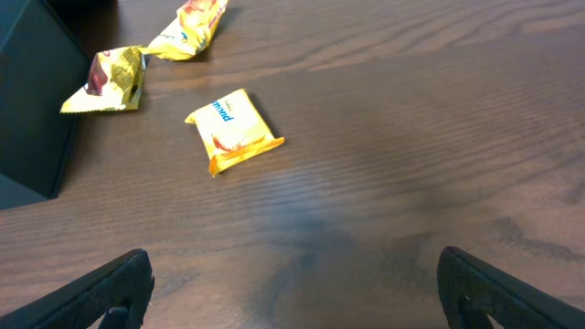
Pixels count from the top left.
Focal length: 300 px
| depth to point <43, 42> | 0.267m |
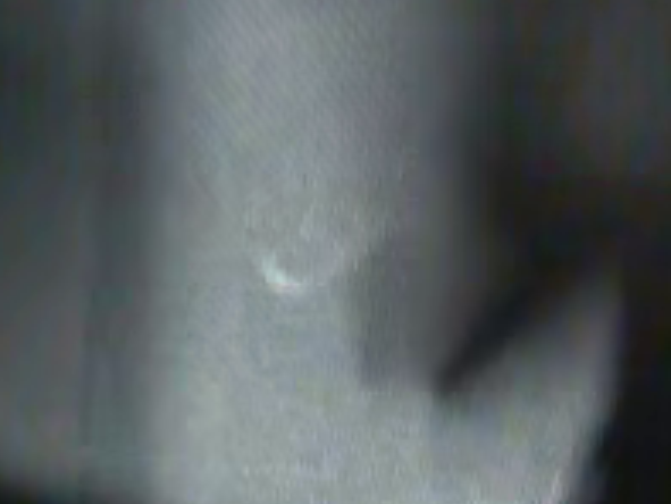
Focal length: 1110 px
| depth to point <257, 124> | 0.103m |
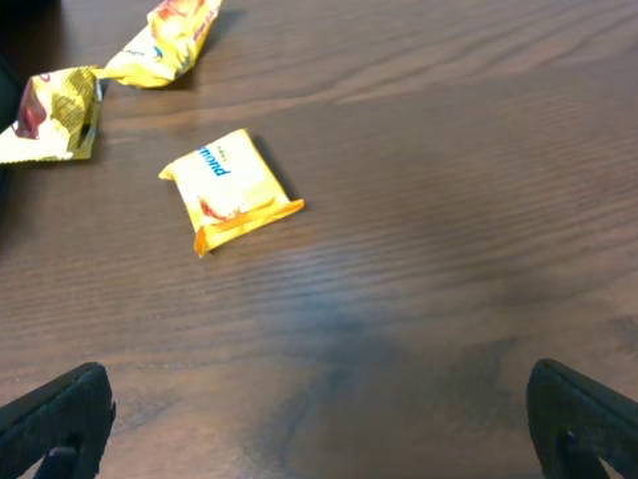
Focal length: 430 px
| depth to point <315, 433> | 0.183m |
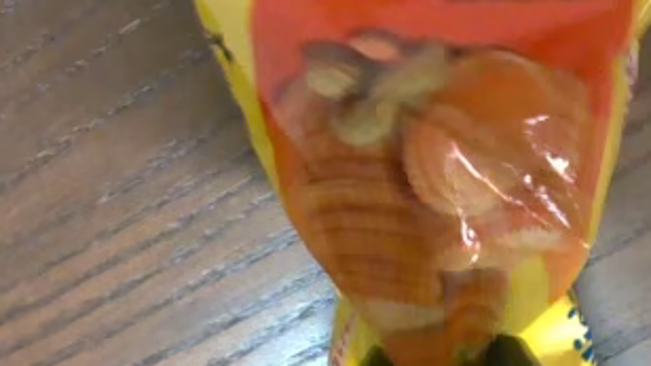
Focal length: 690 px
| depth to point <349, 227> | 0.082m |
